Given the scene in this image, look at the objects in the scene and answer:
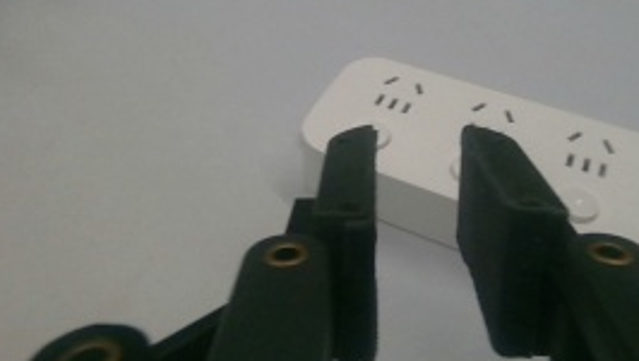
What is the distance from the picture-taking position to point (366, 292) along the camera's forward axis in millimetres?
79

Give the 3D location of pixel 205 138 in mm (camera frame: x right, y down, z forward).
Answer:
(-55, -21, 261)

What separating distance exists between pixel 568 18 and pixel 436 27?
87 millimetres

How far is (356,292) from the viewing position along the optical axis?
0.259ft

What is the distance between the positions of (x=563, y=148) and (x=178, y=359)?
0.599ft

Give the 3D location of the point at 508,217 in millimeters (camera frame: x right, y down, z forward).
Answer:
(27, 5, 73)

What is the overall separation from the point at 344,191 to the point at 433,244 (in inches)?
5.58

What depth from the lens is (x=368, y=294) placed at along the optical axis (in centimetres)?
8.0

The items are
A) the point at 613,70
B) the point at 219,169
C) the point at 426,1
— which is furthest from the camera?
the point at 426,1

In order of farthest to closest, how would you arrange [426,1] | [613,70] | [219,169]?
[426,1]
[613,70]
[219,169]

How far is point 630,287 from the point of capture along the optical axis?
6.2 cm

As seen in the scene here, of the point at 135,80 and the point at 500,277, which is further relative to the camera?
the point at 135,80

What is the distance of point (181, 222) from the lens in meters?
0.23

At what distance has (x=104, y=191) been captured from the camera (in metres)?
0.24

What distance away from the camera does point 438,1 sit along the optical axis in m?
0.33

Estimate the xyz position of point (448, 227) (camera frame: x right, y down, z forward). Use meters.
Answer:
(0.051, 0.018, 0.205)

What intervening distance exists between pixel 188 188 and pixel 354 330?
173 millimetres

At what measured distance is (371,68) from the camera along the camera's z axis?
0.794ft

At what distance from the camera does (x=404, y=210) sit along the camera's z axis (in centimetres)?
21.1

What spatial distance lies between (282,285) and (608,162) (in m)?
0.18

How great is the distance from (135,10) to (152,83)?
0.08 m

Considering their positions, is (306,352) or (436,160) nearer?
(306,352)

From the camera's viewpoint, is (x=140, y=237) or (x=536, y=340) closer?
(x=536, y=340)
